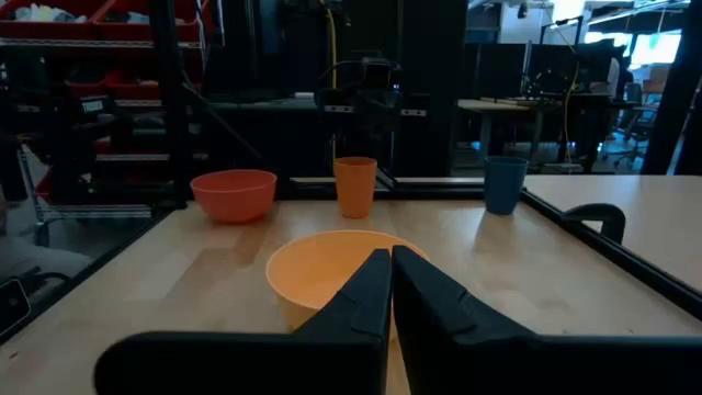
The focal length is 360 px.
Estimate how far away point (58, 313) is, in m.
0.39
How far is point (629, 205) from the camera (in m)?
0.74
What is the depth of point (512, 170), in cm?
66.6
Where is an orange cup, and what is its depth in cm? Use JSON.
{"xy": [354, 169], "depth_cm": 62.5}
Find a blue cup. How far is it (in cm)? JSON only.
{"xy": [506, 169], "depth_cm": 66.8}
